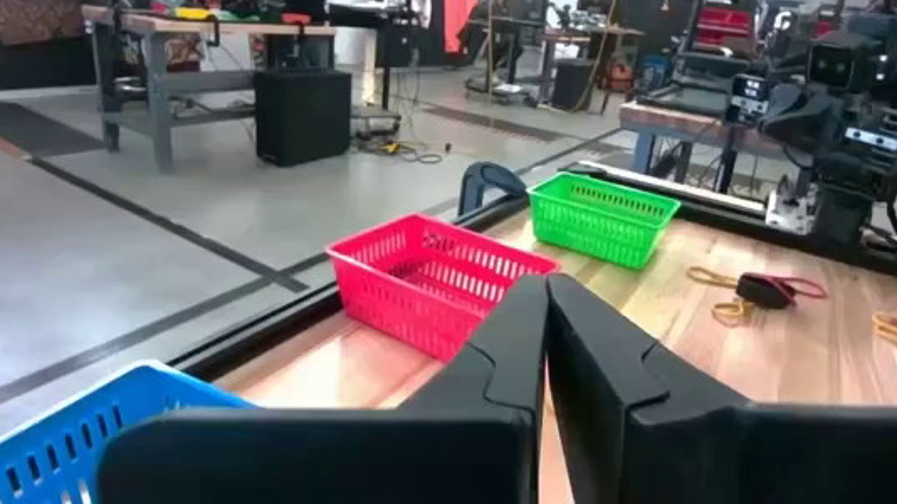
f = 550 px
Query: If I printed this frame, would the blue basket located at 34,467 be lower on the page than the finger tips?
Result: Yes.
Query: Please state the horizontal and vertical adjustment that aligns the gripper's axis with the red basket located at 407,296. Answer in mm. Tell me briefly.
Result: Shift 75 millimeters left and 132 millimeters down.
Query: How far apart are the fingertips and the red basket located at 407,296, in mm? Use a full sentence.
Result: The distance separating the red basket located at 407,296 from the fingertips is 281 millimeters.
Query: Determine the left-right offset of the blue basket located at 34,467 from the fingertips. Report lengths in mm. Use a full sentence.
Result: The side-to-side move that centers the gripper on the blue basket located at 34,467 is 204 millimeters left.
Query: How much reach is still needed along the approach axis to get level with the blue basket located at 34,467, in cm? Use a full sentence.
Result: In the gripper's forward direction, the gap from the tips to the blue basket located at 34,467 measures 7.7 centimeters.
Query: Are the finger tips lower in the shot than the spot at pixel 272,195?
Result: Yes.
